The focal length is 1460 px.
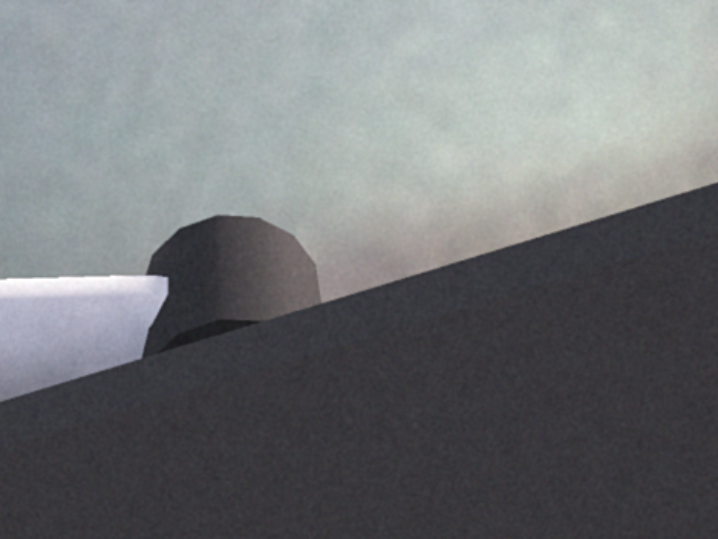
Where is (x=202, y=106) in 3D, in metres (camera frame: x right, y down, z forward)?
(-0.151, -0.157, 1.423)

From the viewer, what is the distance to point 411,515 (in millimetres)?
350

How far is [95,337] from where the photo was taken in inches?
23.26

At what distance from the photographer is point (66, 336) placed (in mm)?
591

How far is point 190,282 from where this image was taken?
0.595 meters

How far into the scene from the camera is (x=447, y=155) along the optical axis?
4.798 feet

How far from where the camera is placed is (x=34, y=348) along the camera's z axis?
590 mm

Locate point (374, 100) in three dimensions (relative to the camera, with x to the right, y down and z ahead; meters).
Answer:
(0.015, -0.164, 1.428)

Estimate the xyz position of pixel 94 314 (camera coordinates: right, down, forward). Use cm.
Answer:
(-10.7, 1.8, 59.4)

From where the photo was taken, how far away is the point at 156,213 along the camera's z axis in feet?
4.854

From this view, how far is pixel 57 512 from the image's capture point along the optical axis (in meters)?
0.345

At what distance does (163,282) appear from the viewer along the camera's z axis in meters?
0.608
